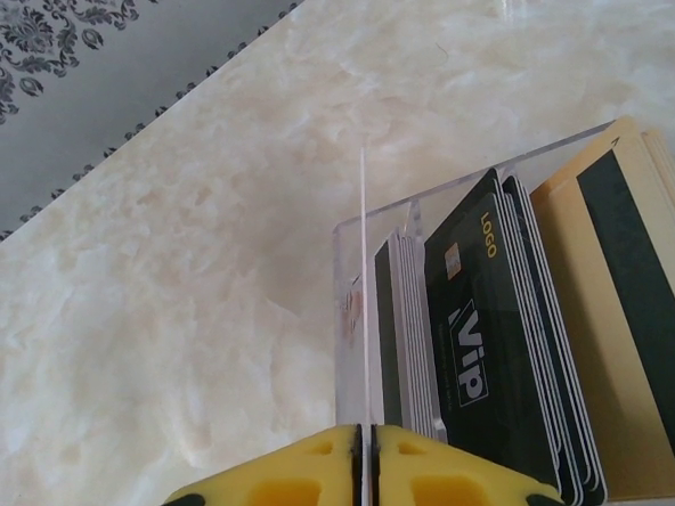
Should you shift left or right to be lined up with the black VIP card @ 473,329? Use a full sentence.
Relative to the gripper, the black VIP card @ 473,329 is on the right.

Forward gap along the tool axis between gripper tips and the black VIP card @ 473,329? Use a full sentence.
In the pointing direction, the distance still to close between the jaws and the black VIP card @ 473,329 is 1.8in.

